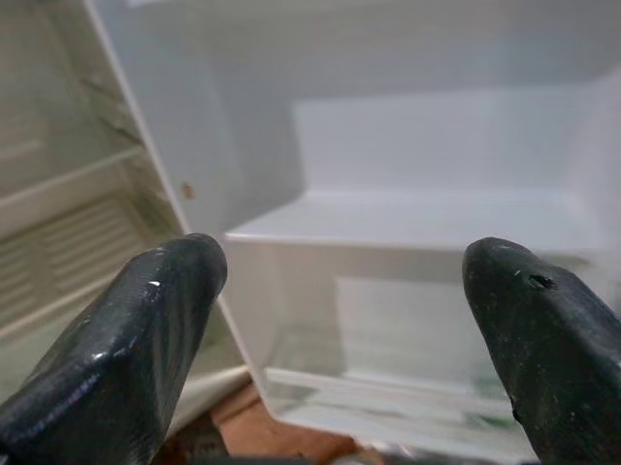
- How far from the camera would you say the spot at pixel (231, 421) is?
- Maybe 70.3 centimeters.
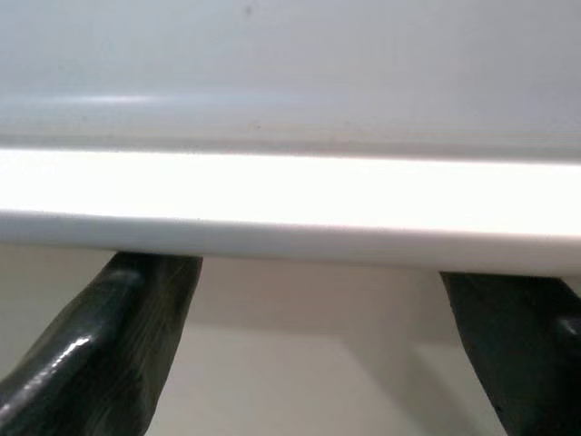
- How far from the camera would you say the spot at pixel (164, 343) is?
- Maybe 7.4 centimeters.
